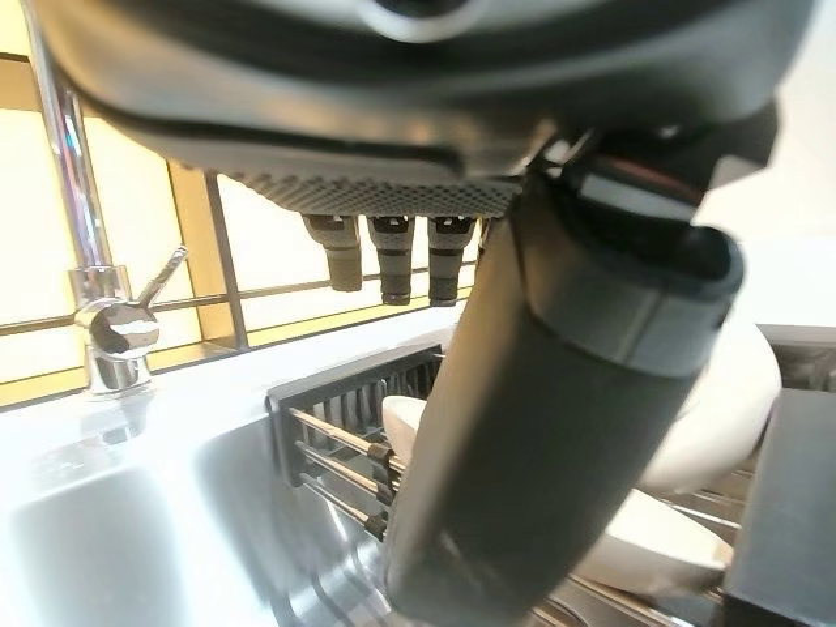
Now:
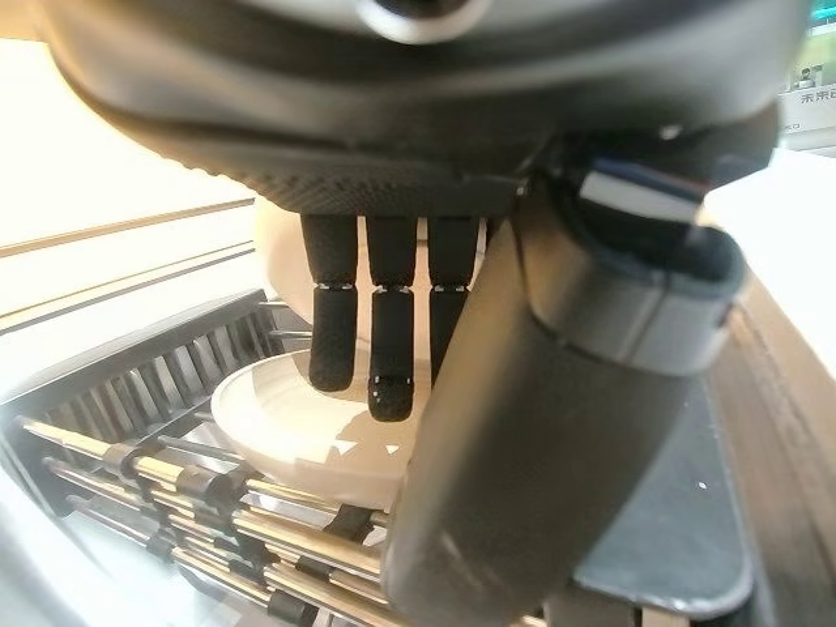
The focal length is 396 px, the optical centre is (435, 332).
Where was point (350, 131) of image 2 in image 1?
on the gripper
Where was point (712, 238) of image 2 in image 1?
on the gripper
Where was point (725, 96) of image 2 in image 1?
on the gripper
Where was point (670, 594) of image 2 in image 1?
[818, 618]
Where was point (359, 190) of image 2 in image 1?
on the gripper
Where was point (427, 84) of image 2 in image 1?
on the gripper
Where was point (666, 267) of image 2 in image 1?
on the gripper
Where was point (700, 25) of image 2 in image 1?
on the gripper
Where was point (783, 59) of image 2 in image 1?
on the gripper
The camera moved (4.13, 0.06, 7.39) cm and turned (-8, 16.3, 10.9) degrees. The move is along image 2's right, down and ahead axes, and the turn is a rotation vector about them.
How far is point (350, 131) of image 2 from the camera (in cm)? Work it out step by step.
In image 1: it moves with the camera, so can't triangulate
Depth ≈ 5.2 cm
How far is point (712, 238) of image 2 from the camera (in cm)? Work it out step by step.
In image 1: it moves with the camera, so can't triangulate
Depth ≈ 5.2 cm
